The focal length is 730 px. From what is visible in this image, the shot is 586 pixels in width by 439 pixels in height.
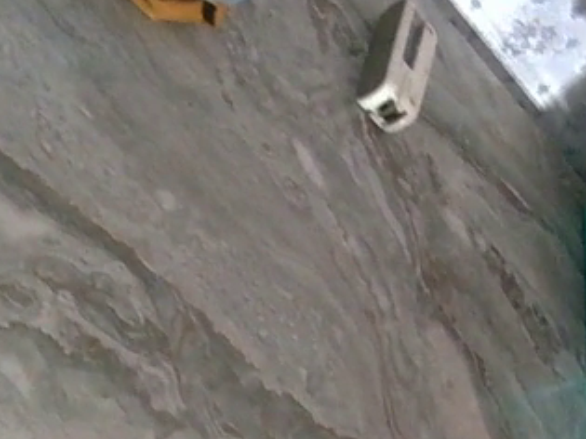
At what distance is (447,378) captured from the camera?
1.549ft

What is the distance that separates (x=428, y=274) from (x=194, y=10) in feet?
0.754

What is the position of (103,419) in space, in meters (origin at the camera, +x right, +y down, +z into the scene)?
(-0.078, 0.082, 0.294)

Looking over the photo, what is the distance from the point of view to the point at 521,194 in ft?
2.106

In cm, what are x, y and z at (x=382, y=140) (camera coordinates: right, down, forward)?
(6.2, -5.3, 51.0)

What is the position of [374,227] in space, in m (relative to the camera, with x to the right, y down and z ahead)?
(0.053, 0.006, 0.470)

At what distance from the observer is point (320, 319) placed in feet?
1.333

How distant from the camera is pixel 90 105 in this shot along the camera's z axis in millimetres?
345

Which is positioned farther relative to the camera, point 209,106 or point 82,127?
point 209,106

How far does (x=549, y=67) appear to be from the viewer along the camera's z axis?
2.273 feet

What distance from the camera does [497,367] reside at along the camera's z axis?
0.523 m

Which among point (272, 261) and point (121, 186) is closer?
point (121, 186)

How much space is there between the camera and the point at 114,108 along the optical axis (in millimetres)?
354

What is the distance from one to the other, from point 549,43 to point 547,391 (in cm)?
31.5

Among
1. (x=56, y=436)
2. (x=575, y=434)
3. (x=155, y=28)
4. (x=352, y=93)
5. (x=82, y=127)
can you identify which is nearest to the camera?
(x=56, y=436)

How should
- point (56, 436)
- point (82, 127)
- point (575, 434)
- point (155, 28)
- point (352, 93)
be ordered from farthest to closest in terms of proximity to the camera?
point (575, 434), point (352, 93), point (155, 28), point (82, 127), point (56, 436)

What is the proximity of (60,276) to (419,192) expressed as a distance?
0.952 ft

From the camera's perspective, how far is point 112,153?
34.4 cm

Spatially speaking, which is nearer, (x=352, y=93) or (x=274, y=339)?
(x=274, y=339)

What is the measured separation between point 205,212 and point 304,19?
0.179 m

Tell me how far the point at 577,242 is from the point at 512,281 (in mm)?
158

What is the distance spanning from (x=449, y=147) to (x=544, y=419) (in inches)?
8.79

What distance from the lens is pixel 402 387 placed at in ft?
1.433
